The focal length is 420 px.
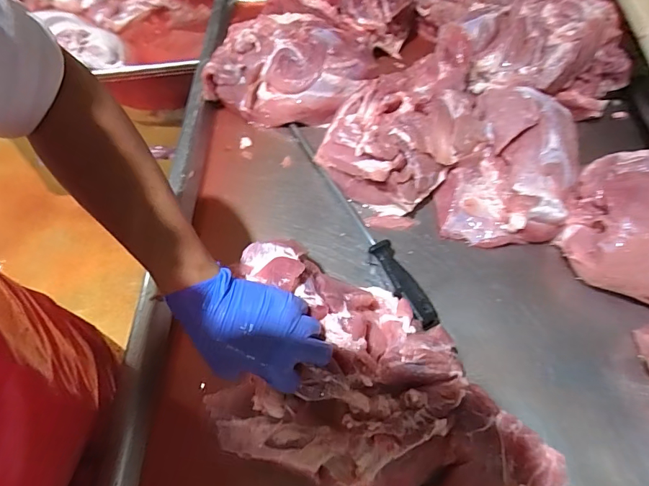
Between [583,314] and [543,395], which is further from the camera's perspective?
[583,314]

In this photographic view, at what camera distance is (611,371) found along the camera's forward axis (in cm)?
50.9

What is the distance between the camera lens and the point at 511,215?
56.6 cm

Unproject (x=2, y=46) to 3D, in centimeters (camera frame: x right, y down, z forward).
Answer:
(-20.4, -12.5, 26.0)

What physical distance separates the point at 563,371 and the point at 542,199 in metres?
0.21

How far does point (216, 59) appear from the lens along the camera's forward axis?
2.185 ft

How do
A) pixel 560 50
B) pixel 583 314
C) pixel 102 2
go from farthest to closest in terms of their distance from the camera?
pixel 102 2 > pixel 560 50 > pixel 583 314

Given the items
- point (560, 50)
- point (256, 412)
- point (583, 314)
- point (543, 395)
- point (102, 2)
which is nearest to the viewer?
point (256, 412)

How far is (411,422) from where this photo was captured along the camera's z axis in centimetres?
39.6

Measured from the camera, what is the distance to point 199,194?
622mm

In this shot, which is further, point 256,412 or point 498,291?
point 498,291

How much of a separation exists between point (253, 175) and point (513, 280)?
40.0 cm

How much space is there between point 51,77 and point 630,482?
2.117 feet

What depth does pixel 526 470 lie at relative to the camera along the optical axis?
397mm

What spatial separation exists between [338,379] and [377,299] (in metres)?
0.12

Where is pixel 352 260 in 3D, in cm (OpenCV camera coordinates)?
(3.8, 2.3, 57.3)

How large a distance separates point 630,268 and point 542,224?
10.7 cm

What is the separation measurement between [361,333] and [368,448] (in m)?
0.10

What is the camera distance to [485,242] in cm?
58.1

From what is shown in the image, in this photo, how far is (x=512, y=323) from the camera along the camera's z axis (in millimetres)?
534

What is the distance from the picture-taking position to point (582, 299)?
1.855 ft

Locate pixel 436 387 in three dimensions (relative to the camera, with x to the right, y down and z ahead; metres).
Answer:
(0.110, 0.142, 0.421)

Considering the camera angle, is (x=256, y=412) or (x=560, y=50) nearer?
(x=256, y=412)
